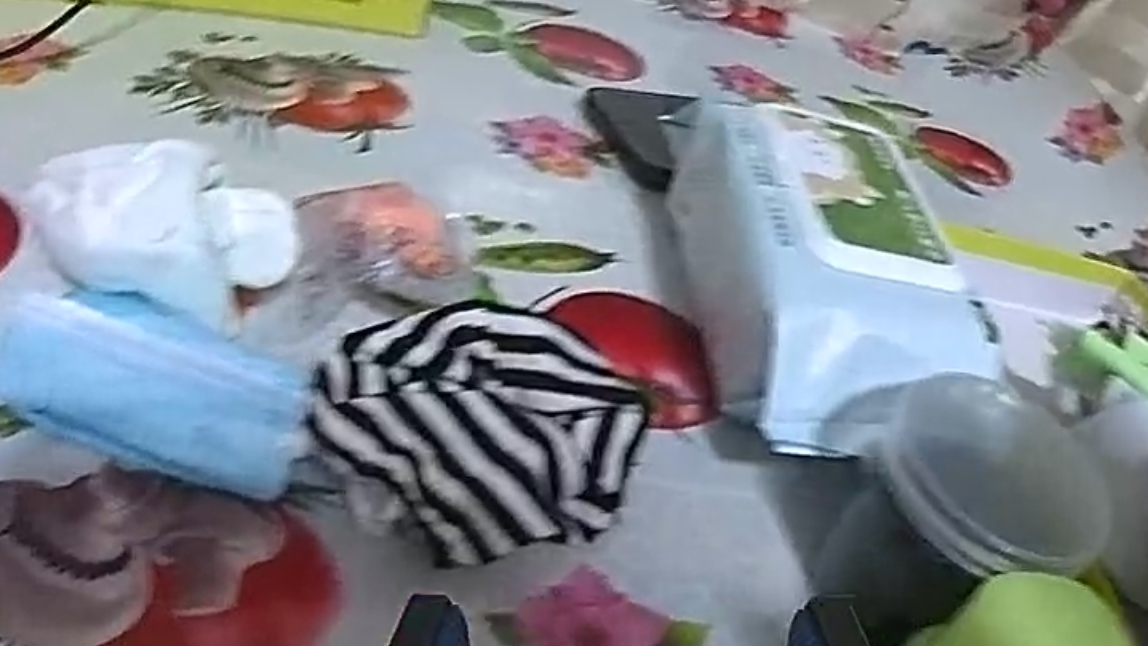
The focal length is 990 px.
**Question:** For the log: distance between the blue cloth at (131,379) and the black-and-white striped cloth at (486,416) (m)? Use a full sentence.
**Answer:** The straight-line distance between the blue cloth at (131,379) and the black-and-white striped cloth at (486,416) is 0.091 m.

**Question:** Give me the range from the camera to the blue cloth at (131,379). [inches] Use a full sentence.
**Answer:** The blue cloth at (131,379) is at a depth of 8.8 in.

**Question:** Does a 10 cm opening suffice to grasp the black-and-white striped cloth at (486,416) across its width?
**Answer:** yes

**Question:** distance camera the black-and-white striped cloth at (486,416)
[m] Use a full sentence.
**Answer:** From the viewpoint of this photo, the black-and-white striped cloth at (486,416) is 0.246 m away.

